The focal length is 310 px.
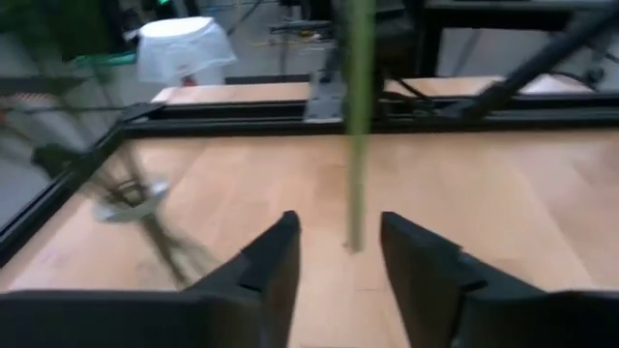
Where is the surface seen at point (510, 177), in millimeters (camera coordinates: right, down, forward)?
(221, 0, 346)

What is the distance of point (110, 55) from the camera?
3.337 metres

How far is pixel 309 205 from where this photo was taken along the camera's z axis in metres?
0.337

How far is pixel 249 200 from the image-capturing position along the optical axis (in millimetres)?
351

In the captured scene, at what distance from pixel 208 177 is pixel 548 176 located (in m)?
0.392

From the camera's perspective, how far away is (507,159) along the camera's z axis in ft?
1.219

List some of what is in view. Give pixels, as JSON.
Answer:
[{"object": "clear glass vase", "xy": [131, 193]}]

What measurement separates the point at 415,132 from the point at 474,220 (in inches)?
6.32

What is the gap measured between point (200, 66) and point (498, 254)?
2.087m

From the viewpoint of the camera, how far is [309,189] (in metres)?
0.356

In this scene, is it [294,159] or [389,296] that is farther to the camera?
[294,159]

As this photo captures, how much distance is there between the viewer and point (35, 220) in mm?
338

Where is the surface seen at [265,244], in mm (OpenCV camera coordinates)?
(-12, 17, 79)

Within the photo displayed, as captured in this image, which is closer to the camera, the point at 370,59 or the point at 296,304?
the point at 296,304

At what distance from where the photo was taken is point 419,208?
32.3 cm

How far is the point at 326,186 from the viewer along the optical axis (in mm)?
360

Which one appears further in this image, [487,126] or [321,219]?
[487,126]

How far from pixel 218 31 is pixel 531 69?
1.981 metres
